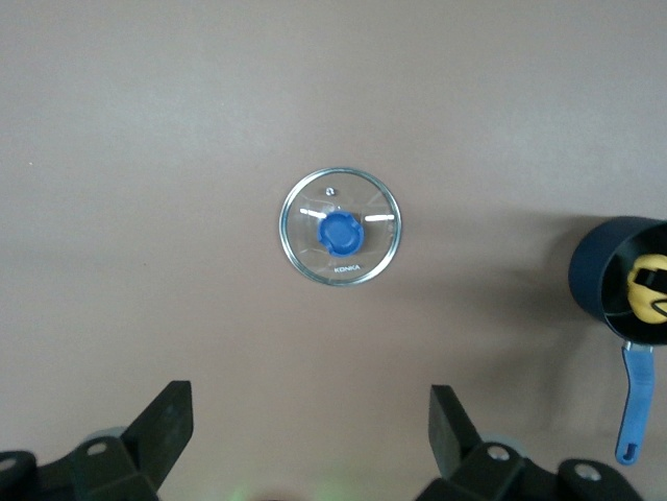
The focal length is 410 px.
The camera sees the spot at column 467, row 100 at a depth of 55cm.
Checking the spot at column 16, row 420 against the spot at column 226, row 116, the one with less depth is the spot at column 226, row 116.
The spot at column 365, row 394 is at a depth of 64cm.
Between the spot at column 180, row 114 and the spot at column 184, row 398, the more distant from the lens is the spot at column 180, row 114.
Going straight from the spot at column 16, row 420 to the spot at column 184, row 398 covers 71cm.
